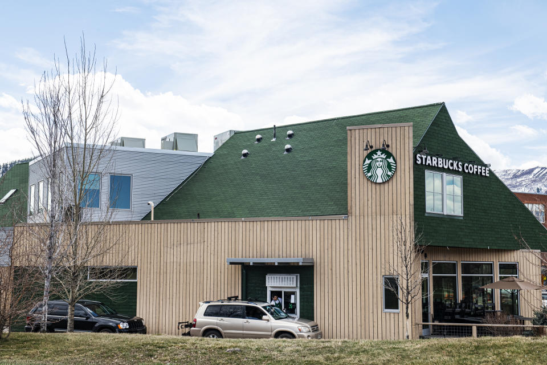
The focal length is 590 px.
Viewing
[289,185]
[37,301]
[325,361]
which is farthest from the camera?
[289,185]

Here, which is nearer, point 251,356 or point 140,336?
point 251,356

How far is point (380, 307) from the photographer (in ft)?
68.9

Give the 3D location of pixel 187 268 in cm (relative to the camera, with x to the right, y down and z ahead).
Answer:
(-352, 354, 2431)

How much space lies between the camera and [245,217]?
26.4 meters

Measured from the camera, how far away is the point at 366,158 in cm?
2194

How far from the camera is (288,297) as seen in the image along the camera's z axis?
22.9m

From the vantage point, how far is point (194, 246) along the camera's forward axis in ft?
79.9

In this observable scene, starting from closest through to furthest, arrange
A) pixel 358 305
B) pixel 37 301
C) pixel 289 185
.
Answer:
pixel 37 301
pixel 358 305
pixel 289 185

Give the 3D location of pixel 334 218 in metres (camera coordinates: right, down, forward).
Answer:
(2.26, 1.33, 22.09)

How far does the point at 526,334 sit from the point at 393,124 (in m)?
8.72

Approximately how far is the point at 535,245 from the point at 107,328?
796 inches

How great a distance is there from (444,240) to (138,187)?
51.2 feet

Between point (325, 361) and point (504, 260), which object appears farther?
point (504, 260)

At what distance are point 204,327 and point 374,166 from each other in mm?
8305

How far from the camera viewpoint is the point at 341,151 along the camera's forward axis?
27.3 meters

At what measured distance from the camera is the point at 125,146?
109ft

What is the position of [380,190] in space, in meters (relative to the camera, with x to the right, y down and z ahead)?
(3.90, 0.30, 21.67)

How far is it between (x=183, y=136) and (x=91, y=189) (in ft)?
24.6

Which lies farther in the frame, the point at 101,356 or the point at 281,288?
the point at 281,288

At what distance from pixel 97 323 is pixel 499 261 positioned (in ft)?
60.0

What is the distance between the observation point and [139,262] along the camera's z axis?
25031 millimetres

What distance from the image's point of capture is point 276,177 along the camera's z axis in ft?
92.6
